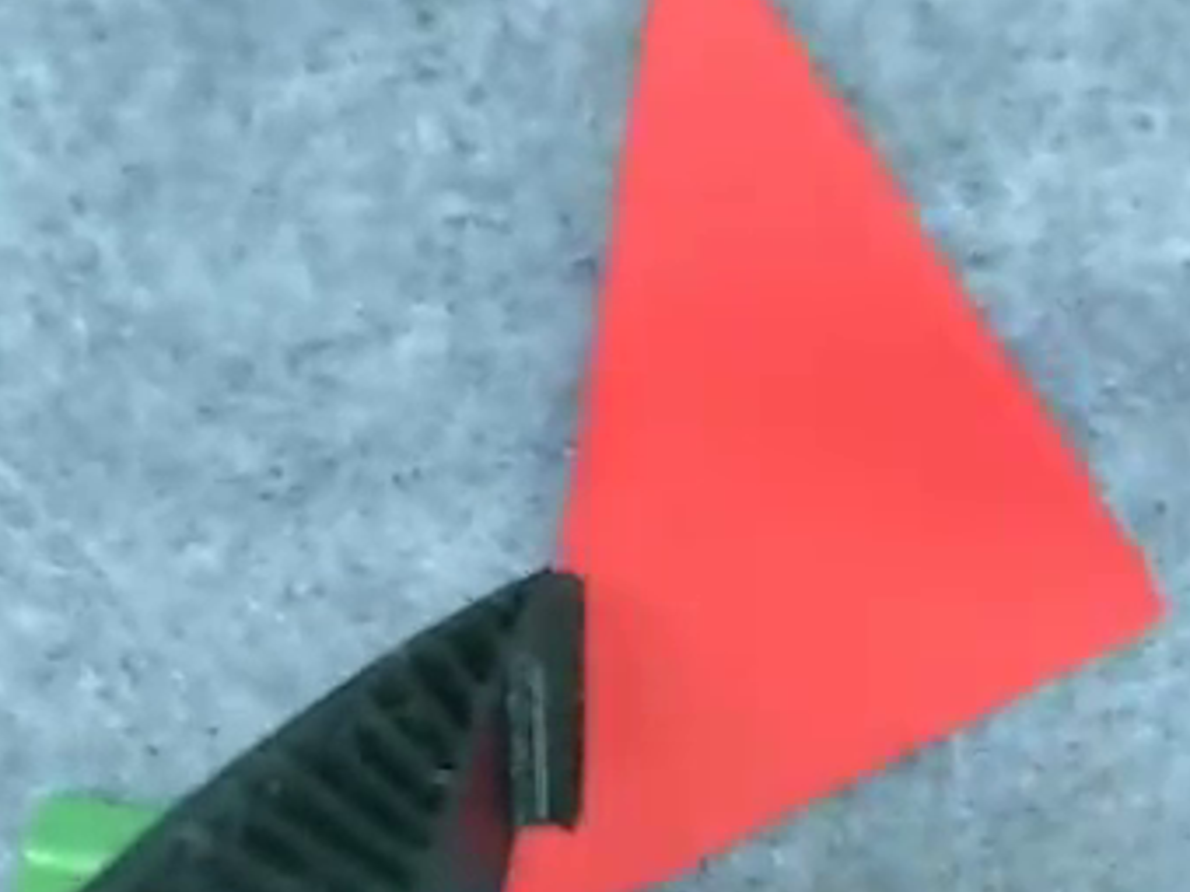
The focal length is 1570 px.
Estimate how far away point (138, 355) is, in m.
0.13
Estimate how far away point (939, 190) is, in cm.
12.0
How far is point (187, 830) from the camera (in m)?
0.09
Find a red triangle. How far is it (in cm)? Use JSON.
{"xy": [838, 540], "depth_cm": 12.9}
